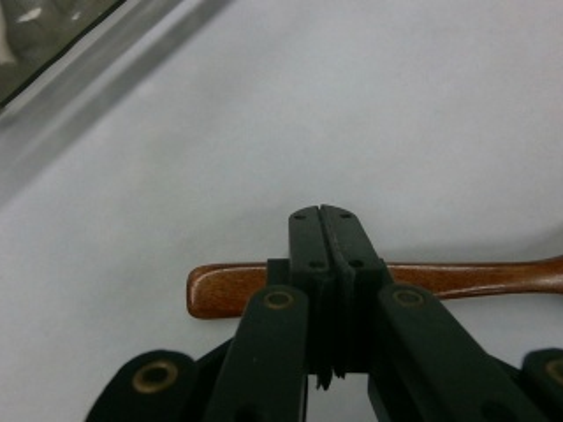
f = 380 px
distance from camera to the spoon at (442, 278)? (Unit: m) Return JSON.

{"result_m": 0.103}

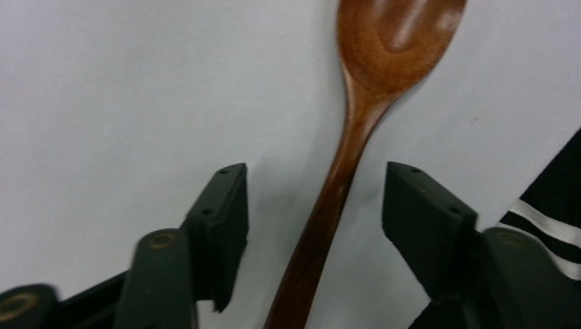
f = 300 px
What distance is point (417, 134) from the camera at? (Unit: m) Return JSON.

{"result_m": 0.117}

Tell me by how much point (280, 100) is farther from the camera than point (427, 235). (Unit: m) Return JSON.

{"result_m": 0.039}

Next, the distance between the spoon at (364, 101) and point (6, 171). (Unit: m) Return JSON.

{"result_m": 0.140}

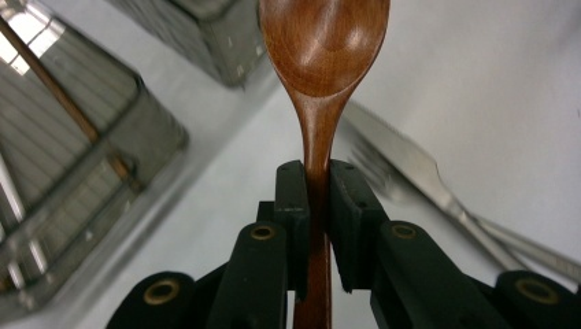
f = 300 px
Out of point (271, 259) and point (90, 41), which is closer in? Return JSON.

{"result": "point (271, 259)"}

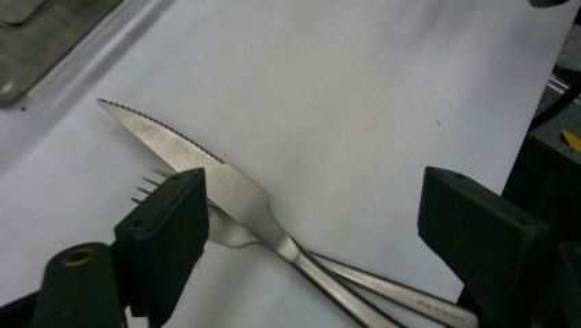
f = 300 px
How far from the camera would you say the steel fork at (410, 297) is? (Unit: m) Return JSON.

{"result_m": 0.163}

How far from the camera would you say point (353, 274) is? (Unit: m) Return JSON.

{"result_m": 0.162}

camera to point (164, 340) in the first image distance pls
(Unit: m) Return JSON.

{"result_m": 0.118}

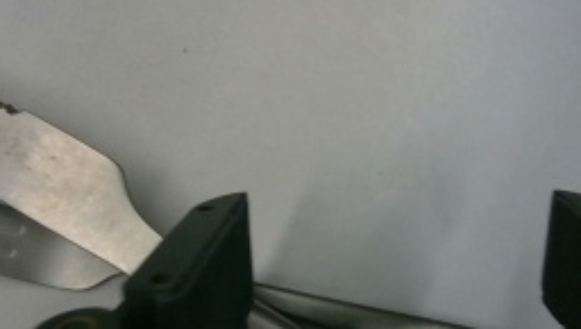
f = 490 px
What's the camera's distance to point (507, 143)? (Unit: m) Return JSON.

{"result_m": 0.138}

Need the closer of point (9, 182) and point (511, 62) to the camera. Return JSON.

{"result": "point (9, 182)"}

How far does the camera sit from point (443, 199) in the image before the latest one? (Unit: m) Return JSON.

{"result_m": 0.086}

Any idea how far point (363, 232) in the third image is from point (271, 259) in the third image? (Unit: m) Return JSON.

{"result_m": 0.026}

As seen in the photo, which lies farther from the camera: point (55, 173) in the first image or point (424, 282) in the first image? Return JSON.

{"result": "point (55, 173) in the first image"}

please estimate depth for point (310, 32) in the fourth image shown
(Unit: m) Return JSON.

{"result_m": 0.198}

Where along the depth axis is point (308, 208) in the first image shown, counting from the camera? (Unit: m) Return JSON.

{"result_m": 0.119}

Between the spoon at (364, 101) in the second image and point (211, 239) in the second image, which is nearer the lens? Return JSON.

{"result": "point (211, 239) in the second image"}

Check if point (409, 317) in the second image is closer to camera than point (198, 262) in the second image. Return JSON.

{"result": false}

